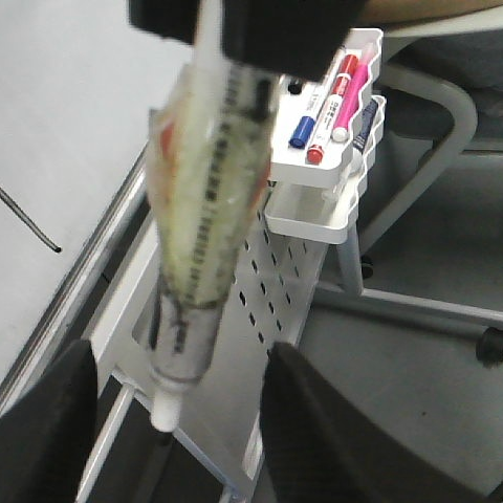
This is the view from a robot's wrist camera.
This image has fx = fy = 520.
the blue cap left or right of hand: right
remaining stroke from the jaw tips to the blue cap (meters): 0.390
